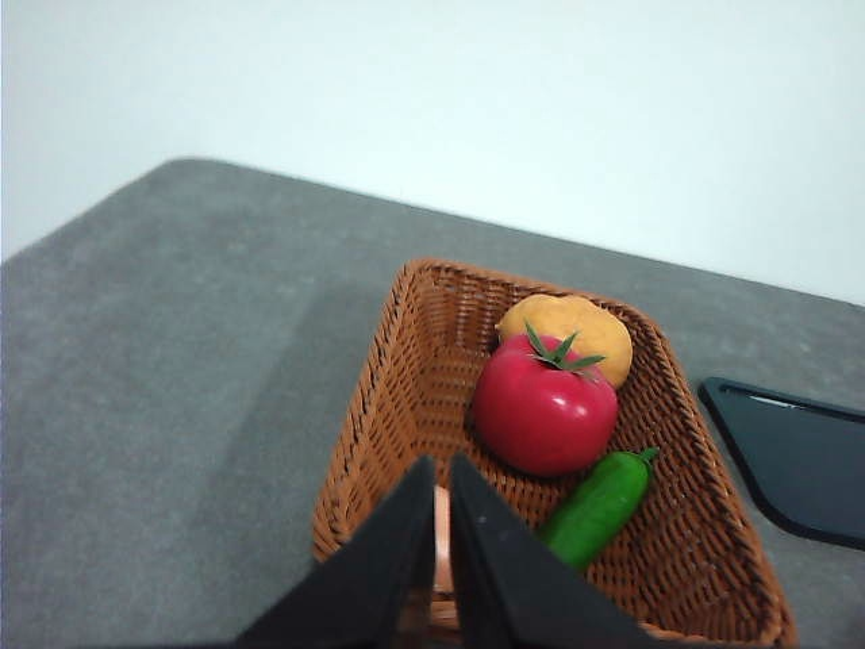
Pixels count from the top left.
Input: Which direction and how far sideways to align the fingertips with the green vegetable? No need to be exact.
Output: right 3 inches
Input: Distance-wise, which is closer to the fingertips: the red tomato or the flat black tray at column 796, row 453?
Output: the red tomato
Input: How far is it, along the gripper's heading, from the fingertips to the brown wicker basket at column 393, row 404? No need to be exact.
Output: about 8 inches
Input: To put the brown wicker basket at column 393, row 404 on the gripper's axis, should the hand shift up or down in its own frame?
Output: down
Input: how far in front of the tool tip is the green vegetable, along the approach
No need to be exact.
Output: about 6 inches
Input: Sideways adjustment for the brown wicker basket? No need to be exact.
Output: left 1 inch
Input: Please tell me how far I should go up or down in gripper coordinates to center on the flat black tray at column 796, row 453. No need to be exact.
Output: down 7 inches
